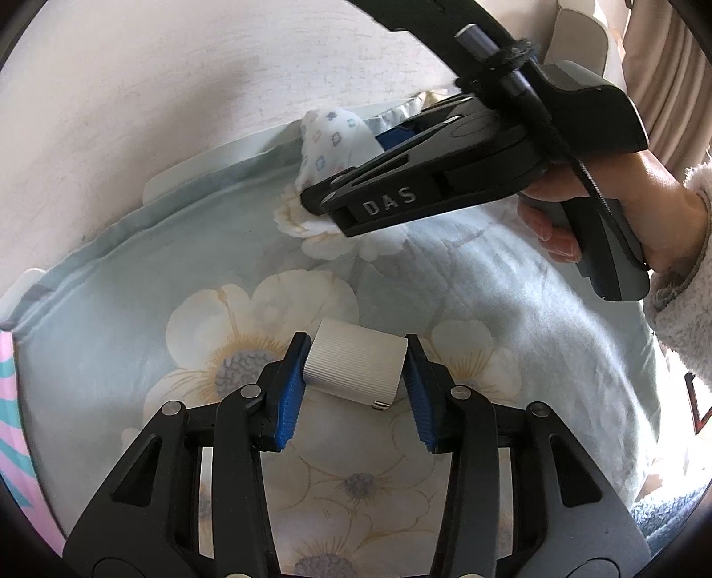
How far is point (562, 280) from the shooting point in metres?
0.15

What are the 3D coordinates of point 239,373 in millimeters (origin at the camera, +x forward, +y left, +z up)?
(122, 56, -43)

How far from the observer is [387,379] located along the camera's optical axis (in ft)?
0.32

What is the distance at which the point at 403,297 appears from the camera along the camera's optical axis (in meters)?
0.15

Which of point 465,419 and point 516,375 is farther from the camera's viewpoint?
point 516,375

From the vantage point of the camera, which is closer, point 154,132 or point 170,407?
point 170,407

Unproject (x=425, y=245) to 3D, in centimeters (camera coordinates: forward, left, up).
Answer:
(16.7, -4.5, 2.5)

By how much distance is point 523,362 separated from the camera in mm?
129

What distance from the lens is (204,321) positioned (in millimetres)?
135

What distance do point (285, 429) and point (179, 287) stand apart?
12.0cm

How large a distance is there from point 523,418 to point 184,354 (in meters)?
0.15

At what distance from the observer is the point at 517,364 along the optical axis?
12.9 cm

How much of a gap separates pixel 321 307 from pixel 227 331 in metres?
0.05

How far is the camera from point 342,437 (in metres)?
0.11

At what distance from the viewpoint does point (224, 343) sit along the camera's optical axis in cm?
13.0

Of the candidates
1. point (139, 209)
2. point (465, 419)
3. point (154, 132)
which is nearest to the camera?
point (465, 419)

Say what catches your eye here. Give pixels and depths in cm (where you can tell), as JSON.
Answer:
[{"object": "fleece sleeve", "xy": [685, 284]}, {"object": "sock", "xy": [331, 145]}, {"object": "pale blue floral pillow", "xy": [133, 320], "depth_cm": 12.8}, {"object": "ribbed silver box", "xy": [354, 367], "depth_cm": 9.8}]
